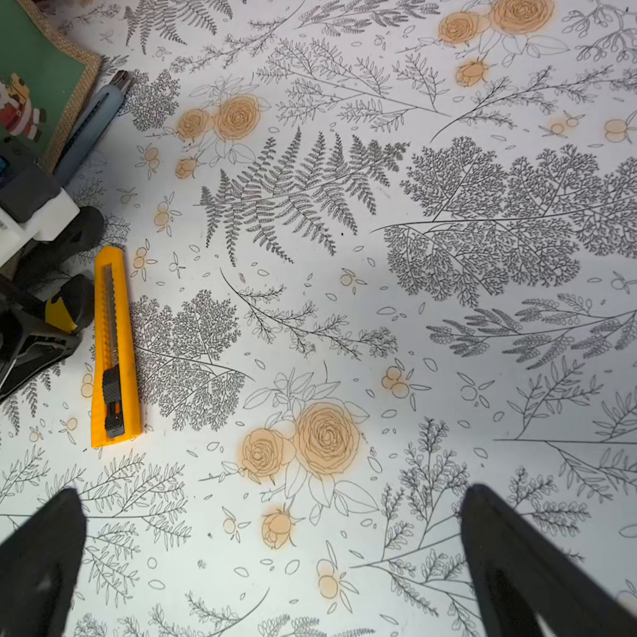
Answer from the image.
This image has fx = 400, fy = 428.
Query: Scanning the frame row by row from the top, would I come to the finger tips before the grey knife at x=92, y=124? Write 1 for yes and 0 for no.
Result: 0.
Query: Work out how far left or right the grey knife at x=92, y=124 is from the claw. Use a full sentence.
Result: The sideways correction needed to align the end effector with the grey knife at x=92, y=124 is 159 mm left.
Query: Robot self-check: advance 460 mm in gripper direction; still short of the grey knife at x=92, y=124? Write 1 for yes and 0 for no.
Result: 0
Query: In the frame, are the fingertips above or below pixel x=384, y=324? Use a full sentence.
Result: The fingertips appear below pixel x=384, y=324 in the frame.
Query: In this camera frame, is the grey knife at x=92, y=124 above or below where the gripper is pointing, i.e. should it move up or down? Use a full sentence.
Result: To point straight at the grey knife at x=92, y=124, the robot's hand shifts in its camera picture up.
